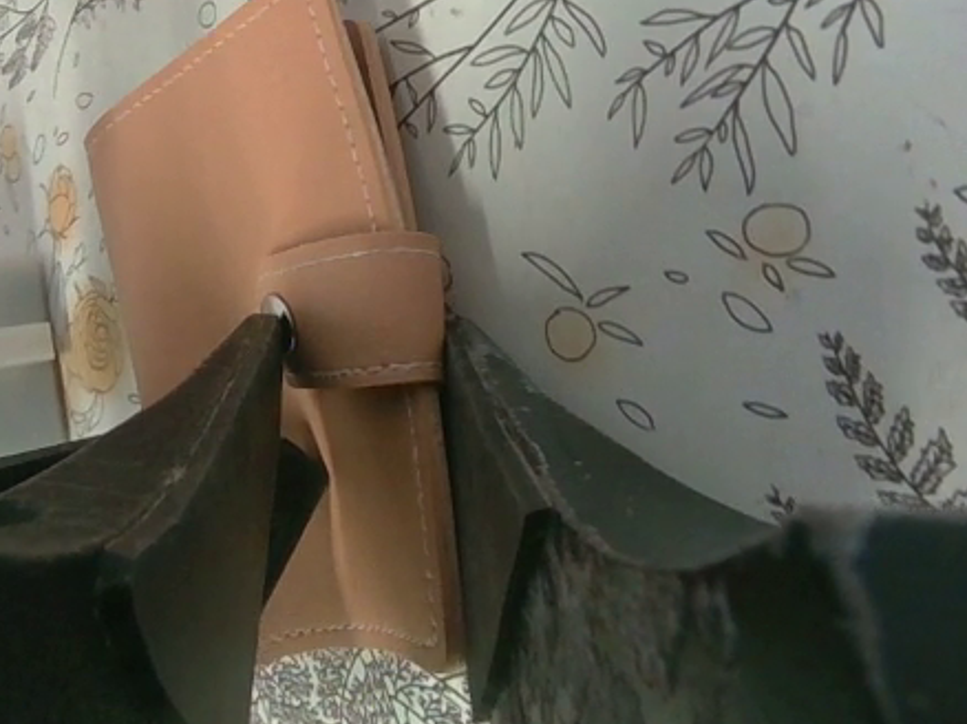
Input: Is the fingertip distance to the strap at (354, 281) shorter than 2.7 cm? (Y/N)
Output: Y.
